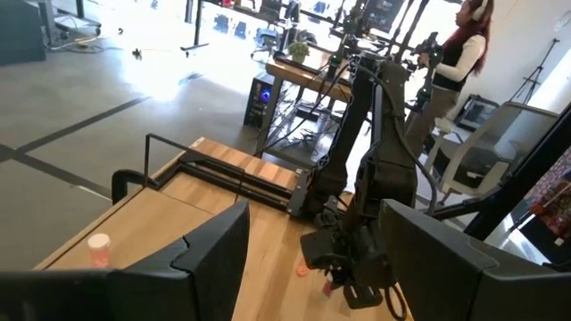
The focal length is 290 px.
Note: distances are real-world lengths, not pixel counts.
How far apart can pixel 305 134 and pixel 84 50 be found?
2.861 metres

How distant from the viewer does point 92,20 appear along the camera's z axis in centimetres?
392.9

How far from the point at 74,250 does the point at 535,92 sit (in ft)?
17.103

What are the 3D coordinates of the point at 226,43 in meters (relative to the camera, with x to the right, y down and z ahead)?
(-0.977, -1.884, 4.514)

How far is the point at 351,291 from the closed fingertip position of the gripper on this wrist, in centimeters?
37.9

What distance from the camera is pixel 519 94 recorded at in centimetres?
401.9

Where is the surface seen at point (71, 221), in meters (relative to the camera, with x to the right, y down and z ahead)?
(-1.138, 0.306, 1.501)

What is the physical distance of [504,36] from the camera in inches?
149.87

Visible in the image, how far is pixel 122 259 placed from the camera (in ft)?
1.546

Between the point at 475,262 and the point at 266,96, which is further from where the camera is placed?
the point at 266,96

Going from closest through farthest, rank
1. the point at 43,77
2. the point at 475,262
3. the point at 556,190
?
the point at 475,262 → the point at 556,190 → the point at 43,77

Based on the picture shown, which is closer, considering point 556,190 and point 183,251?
point 183,251

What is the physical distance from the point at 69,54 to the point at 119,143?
1.860 m

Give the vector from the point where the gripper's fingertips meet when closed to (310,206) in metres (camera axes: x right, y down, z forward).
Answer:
(0.044, 0.089, 0.617)

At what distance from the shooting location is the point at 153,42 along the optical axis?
4.194 metres

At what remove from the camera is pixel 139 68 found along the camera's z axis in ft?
11.179

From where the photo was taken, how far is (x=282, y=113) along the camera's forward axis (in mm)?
2670

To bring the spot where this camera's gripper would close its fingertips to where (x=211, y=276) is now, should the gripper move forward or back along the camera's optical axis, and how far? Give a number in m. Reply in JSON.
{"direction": "back", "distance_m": 0.042}

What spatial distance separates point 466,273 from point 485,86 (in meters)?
5.078

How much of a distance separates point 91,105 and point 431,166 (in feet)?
9.300

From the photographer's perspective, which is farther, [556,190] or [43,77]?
[43,77]

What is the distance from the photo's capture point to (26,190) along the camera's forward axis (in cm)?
158.5

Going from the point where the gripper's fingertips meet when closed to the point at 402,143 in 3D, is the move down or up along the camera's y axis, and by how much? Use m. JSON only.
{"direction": "up", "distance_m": 0.048}

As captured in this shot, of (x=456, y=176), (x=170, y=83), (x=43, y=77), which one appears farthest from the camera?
(x=170, y=83)

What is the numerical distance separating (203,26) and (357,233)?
4.856m

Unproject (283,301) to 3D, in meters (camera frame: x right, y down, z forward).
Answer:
(-0.010, 0.260, 0.539)

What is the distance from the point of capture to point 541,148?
53.9 centimetres
